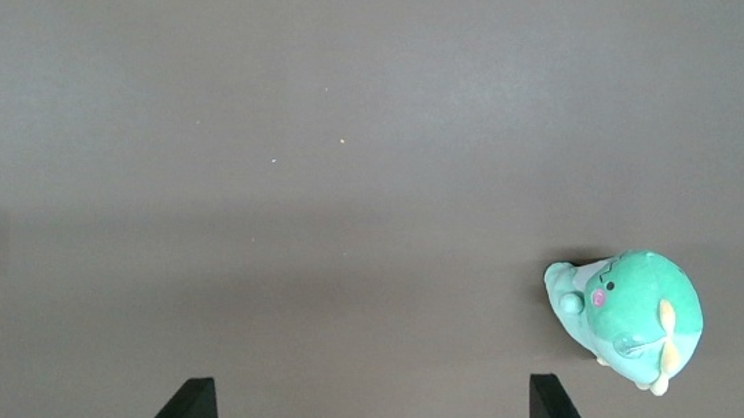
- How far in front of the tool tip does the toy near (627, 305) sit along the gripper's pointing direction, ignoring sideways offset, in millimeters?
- 304 millimeters.
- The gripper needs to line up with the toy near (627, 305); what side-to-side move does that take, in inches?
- My estimate is 8.3 inches right.
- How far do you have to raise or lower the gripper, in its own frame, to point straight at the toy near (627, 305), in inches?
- Shift 3.1 inches down.
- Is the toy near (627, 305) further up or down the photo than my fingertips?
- In the photo, the toy near (627, 305) appears further up.
